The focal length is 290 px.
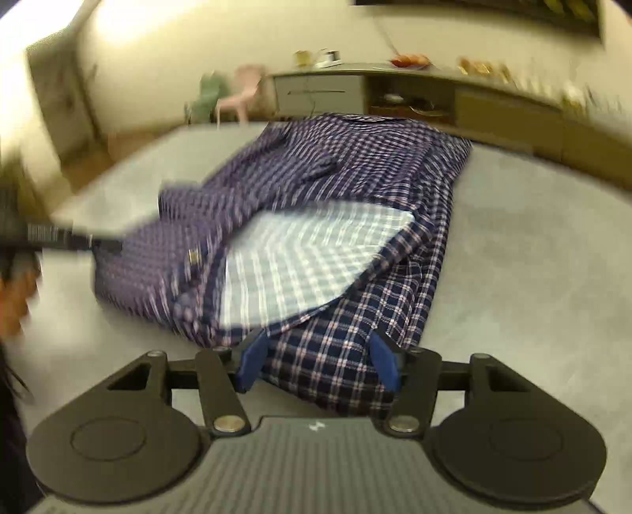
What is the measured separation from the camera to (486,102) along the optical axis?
107.8 cm

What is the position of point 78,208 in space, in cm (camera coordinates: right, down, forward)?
(-51.4, -14.2, 48.0)

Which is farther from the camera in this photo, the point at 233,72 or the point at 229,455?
the point at 233,72

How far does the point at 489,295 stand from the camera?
19.1 centimetres

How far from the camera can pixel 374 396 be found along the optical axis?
131 millimetres

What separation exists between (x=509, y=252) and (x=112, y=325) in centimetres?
36.3

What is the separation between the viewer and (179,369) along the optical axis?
0.078m

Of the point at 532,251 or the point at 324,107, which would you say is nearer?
the point at 532,251

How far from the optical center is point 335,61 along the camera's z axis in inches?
60.23

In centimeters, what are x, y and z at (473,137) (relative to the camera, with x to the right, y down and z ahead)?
(80.8, -69.7, 124.3)

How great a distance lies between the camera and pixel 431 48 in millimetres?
1264

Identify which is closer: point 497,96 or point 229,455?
point 229,455

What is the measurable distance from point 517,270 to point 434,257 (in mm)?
75

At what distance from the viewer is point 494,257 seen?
0.713ft

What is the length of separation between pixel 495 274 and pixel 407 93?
66.68 inches

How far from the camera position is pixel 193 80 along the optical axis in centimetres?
225.1

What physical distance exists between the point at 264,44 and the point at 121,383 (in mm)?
2452
